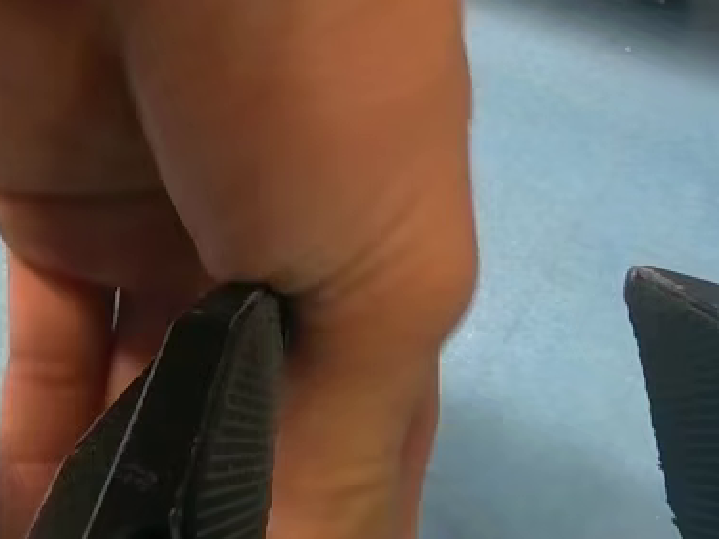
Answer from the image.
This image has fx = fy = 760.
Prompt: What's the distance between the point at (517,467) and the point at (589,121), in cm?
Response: Somewhere around 18.3 cm.

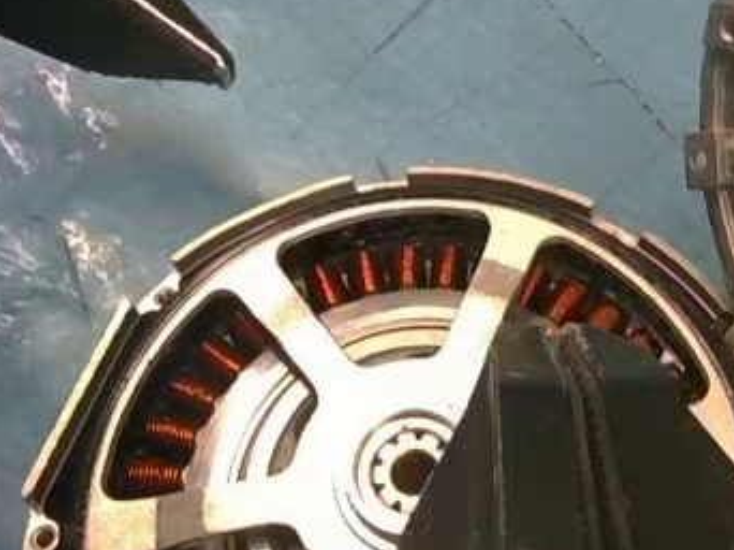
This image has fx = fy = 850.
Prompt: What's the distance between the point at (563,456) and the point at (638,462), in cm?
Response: Somewhere around 0.6 cm.

